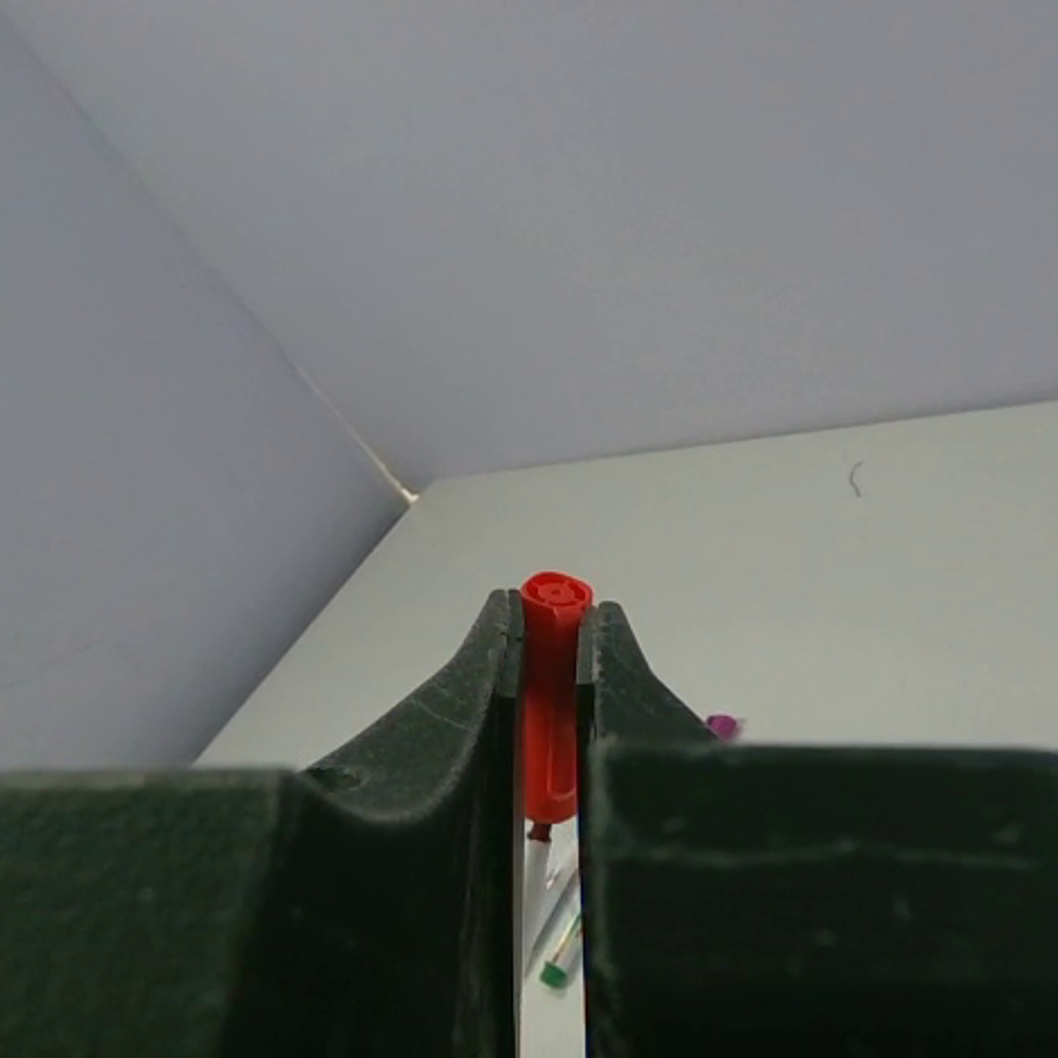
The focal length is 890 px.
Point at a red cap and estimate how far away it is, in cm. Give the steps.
Position in the image: (557, 597)
Opposite edges: (556, 572), (556, 822)
Apparent size = 822 - 572 = 250 px
True size ≈ 4.4 cm
Depth = focal length * true size / apparent size = 890 * 4.4 / 250 = 15.7 cm
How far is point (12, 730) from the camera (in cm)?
67.0
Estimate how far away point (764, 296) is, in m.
0.569
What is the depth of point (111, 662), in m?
0.728
